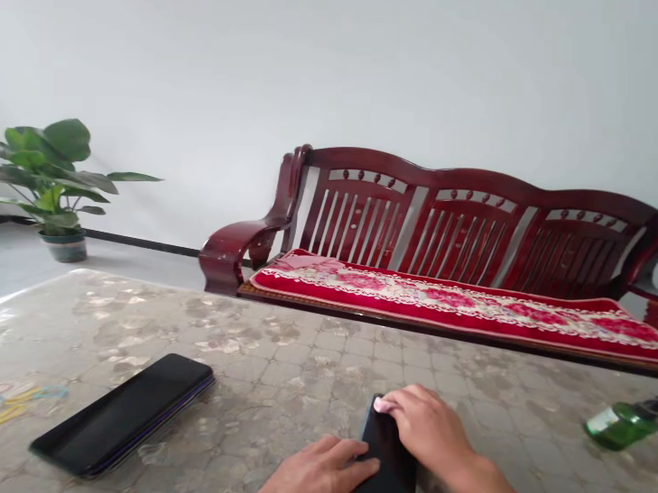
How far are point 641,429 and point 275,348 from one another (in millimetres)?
561

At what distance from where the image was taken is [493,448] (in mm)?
333

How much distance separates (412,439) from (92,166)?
82.46 inches

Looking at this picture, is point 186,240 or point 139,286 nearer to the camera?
point 139,286

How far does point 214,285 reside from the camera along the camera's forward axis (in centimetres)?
93.6

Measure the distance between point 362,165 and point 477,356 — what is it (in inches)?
43.01

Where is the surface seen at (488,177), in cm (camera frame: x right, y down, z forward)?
(68.7, -38.8, 122.9)

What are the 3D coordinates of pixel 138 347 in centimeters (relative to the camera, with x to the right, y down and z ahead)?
(-30.6, 21.9, 45.8)

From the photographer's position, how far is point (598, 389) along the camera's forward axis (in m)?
0.479

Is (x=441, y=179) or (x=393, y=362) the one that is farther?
(x=441, y=179)

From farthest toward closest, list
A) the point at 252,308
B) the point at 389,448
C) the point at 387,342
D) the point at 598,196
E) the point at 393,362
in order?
1. the point at 598,196
2. the point at 252,308
3. the point at 387,342
4. the point at 393,362
5. the point at 389,448

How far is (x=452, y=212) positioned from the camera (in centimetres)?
129.3

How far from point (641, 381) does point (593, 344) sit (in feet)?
1.231

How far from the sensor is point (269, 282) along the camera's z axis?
3.111 feet

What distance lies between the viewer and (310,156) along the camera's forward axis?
133.4 centimetres

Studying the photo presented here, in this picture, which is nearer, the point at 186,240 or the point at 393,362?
the point at 393,362

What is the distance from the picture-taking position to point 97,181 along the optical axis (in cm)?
134.4

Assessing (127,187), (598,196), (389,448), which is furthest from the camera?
(127,187)

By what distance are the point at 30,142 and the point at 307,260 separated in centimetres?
132.9

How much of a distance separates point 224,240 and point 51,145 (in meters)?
1.151

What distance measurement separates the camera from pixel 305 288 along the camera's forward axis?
0.941 meters

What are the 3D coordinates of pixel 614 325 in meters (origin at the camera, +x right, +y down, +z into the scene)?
(1.202, 0.439, 1.063)

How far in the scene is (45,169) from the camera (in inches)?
52.69
